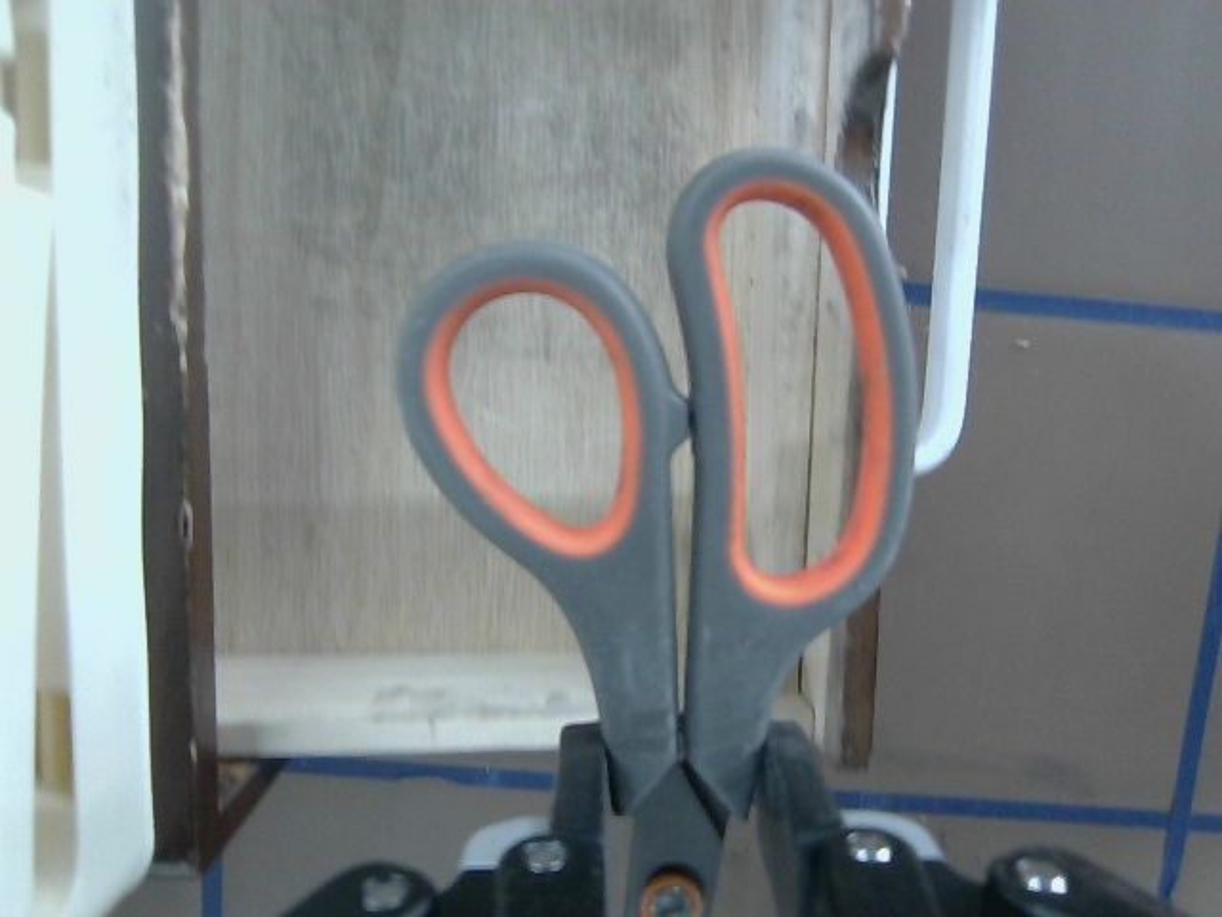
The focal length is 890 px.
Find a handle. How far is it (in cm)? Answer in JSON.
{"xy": [753, 616], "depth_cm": 13.9}
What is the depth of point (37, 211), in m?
0.16
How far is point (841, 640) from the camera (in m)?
0.23
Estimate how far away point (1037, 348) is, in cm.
40.5
